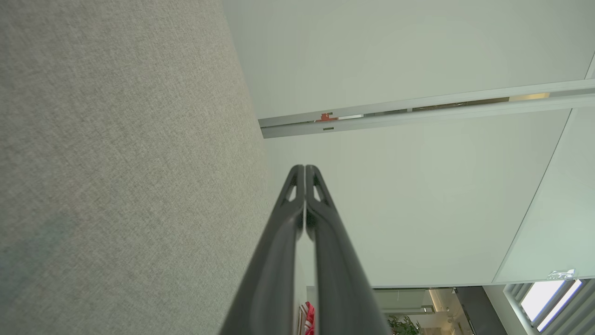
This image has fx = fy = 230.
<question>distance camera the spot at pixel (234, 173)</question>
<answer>Approx. 30.0 centimeters</answer>
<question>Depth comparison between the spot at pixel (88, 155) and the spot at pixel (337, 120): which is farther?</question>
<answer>The spot at pixel (337, 120)</answer>
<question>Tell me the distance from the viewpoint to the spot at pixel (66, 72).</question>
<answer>Approx. 12.3 centimeters</answer>
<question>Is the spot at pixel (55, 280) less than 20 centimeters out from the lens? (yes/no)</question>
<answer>Yes</answer>
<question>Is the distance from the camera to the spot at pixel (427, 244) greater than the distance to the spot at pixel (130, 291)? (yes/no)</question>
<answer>Yes</answer>
